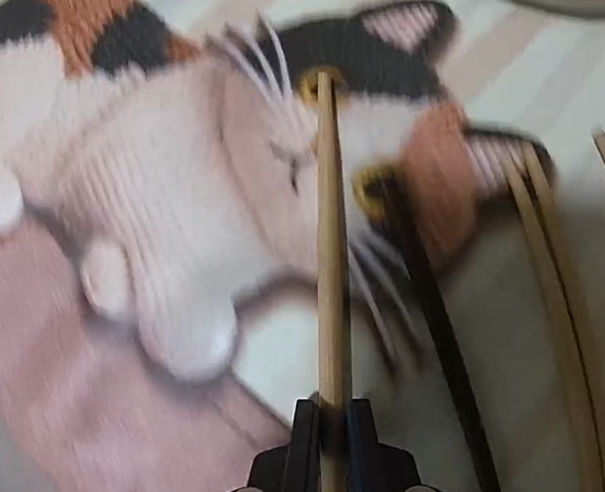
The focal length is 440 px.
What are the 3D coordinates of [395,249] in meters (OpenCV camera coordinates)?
(0.028, 0.001, 0.131)

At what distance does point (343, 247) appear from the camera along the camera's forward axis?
13.1cm

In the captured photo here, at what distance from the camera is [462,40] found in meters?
0.145

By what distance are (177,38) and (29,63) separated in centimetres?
7.1

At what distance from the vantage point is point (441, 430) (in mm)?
120

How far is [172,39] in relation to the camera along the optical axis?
149mm

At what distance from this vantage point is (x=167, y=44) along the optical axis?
0.149 m

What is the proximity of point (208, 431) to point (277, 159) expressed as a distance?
3.42 inches

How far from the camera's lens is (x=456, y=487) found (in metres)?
0.116

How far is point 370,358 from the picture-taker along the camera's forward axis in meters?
0.125

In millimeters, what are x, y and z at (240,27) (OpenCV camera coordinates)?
(-23, -81, 148)

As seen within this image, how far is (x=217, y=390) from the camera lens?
0.411 ft

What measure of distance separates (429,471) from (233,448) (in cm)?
6.1

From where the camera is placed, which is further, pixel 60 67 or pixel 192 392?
pixel 60 67

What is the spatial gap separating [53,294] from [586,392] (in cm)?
18.3

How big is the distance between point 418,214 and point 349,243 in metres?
0.023

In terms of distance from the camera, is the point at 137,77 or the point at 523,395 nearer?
the point at 523,395

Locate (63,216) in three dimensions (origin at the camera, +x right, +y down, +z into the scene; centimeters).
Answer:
(-8.4, -1.2, 13.8)

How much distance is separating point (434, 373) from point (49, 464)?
5.32 inches

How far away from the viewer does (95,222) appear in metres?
0.137

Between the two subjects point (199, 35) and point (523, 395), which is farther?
point (199, 35)
